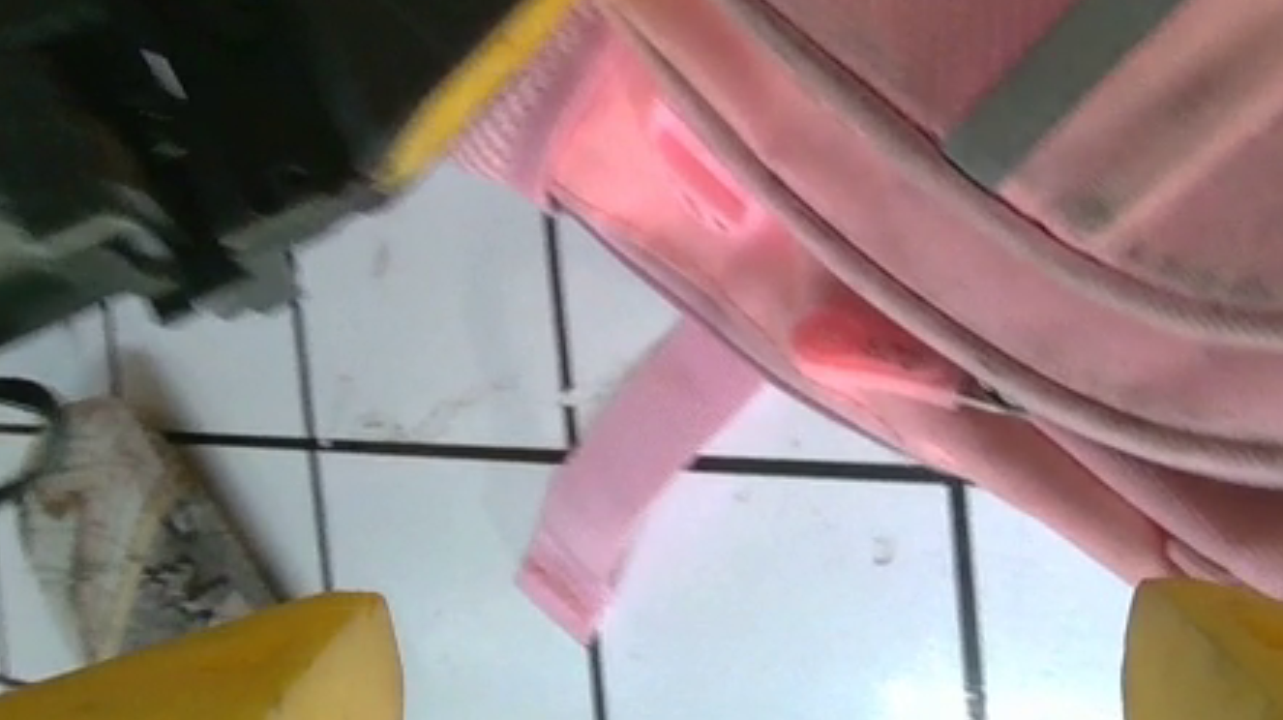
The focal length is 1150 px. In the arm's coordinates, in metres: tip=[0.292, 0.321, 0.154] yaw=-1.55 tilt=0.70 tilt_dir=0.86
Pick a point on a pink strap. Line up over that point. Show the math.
Pink strap: pixel (689, 387)
Spot straight below the gripper: (1068, 450)
Gap right in the picture ≈ -0.103 m
Gap up in the picture ≈ -0.005 m, ignoring height (the point only appears above the landing spot because of the viewpoint)
Picture right, in the arm's axes = (cos(yaw), sin(yaw)) = (cos(-1.55), sin(-1.55)) = (0.021, -1.000)
Picture up, in the arm's axes = (-sin(yaw), cos(yaw)) = (1.000, 0.021)
Move = gap right * picture right + gap up * picture up = -0.103 * (0.021, -1.000) + (-0.005) * (1.000, 0.021) = (-0.007, 0.103) m
New position = tip + move = (0.292, 0.321) + (-0.007, 0.103) = (0.285, 0.424) m
Distance to move = sqrt((-0.007)^2 + 0.103^2) = 0.103 m
Lined up already (within 0.02 m)? 0.103 >= 0.02, so no
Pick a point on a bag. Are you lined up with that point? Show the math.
Bag: pixel (1116, 56)
Spot straight below the gripper: (1068, 450)
Gap right in the picture ≈ 0.014 m
Gap up in the picture ≈ 0.053 m
Picture right, in the arm's axes = (cos(yaw), sin(yaw)) = (cos(-1.55), sin(-1.55)) = (0.021, -1.000)
Picture up, in the arm's axes = (-sin(yaw), cos(yaw)) = (1.000, 0.021)
Move = gap right * picture right + gap up * picture up = 0.014 * (0.021, -1.000) + 0.053 * (1.000, 0.021) = (0.053, -0.013) m
New position = tip + move = (0.292, 0.321) + (0.053, -0.013) = (0.345, 0.308) m
Distance to move = sqrt(0.053^2 + (-0.013)^2) = 0.055 m
Lined up (within 0.02 m)? 0.055 >= 0.02, so no
